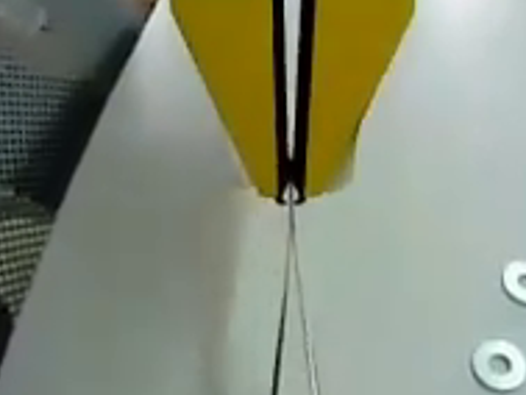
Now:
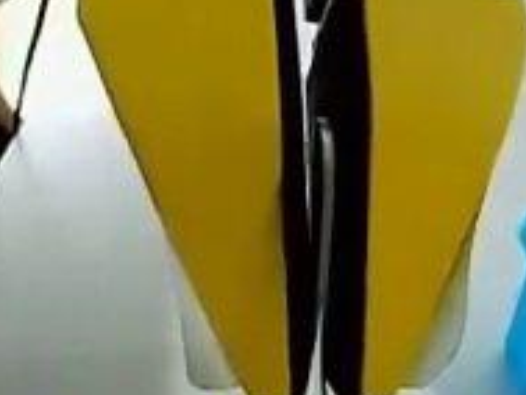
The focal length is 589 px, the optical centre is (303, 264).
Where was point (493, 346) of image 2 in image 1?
out of view
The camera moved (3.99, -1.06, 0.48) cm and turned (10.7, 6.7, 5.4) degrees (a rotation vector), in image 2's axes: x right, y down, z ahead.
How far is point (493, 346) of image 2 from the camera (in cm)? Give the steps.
Match in image 1: out of view, so can't triangulate
Depth by eye ≈ 19.6 cm
